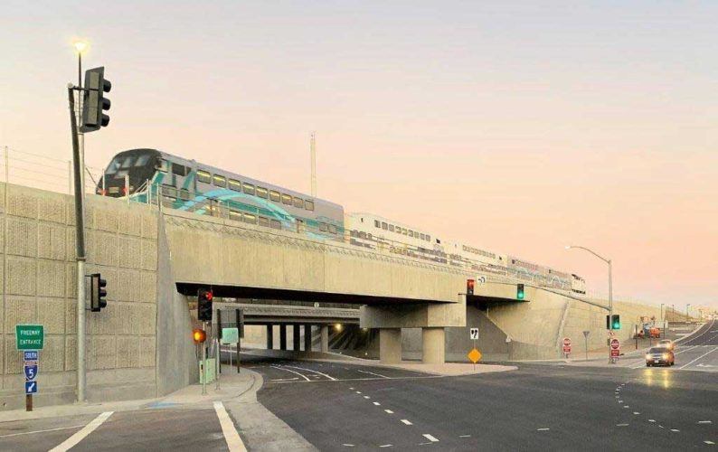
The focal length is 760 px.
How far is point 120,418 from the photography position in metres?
21.6

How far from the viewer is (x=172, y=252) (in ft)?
102

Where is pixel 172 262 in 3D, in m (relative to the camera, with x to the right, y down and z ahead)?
(-7.71, 1.51, 31.22)

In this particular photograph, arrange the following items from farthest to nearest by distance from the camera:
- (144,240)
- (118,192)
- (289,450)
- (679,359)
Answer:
(679,359) > (118,192) > (144,240) > (289,450)

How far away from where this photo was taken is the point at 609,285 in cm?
6325

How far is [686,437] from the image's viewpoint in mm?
16359

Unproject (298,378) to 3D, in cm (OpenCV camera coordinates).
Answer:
(-363, 920, 4566)

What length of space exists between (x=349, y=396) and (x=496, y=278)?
37.8m

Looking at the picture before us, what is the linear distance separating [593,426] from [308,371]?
39.4m

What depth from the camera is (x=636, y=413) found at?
2148cm

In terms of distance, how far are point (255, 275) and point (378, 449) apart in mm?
22110

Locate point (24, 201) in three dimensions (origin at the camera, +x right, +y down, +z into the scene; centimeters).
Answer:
(-1043, -78, 2359)

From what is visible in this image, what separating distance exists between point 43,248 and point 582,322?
63537 mm

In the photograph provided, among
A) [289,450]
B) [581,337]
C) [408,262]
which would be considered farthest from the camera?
[581,337]

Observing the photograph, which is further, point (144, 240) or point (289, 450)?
point (144, 240)

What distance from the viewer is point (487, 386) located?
3544 centimetres

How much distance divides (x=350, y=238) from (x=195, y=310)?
30873mm

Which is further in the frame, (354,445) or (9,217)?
(9,217)

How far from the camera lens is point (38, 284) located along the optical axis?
2392cm

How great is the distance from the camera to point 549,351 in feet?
233

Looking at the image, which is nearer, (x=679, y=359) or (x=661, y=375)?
(x=661, y=375)

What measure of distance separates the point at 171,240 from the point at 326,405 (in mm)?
10033

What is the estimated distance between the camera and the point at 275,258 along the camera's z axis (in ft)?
124
